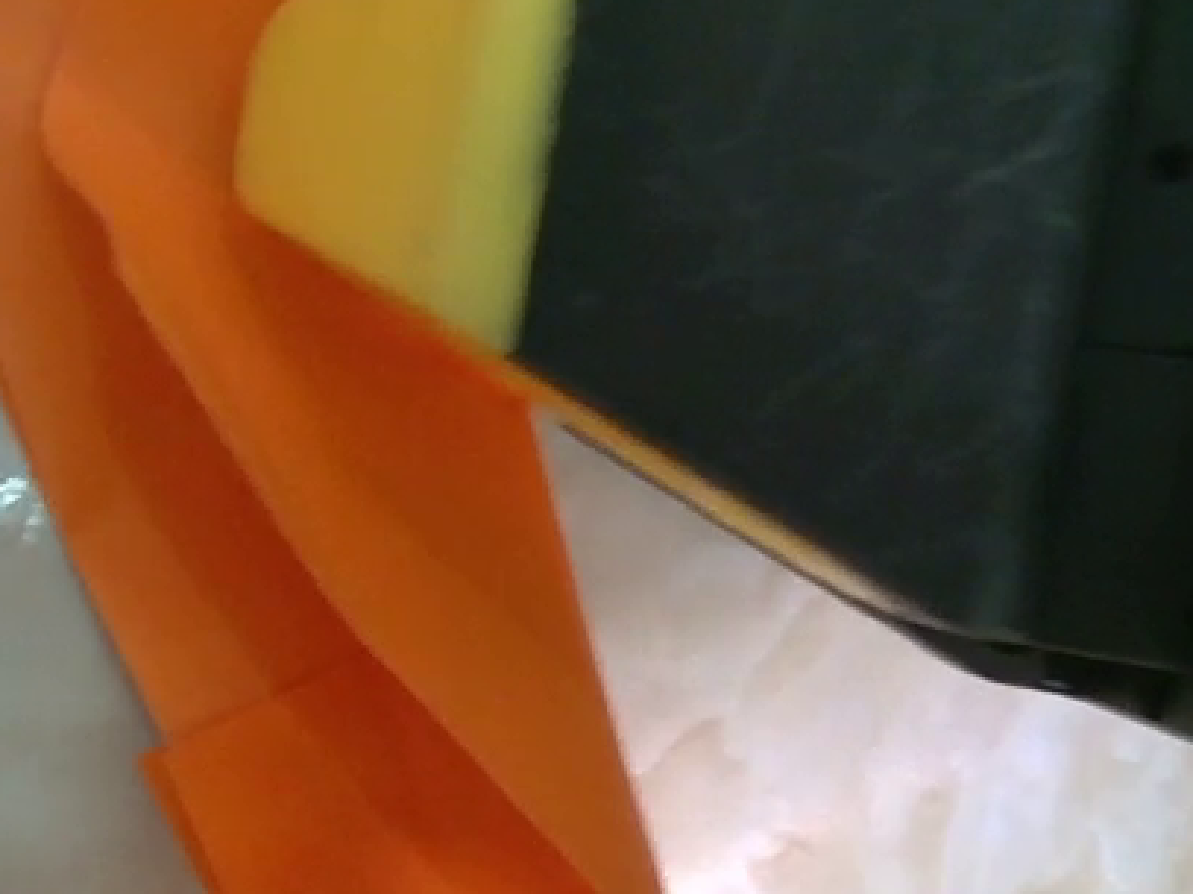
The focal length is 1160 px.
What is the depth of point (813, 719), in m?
0.157
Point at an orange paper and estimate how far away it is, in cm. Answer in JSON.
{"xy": [297, 496], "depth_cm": 10.1}
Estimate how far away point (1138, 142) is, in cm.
6.4
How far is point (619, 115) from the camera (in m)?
0.064
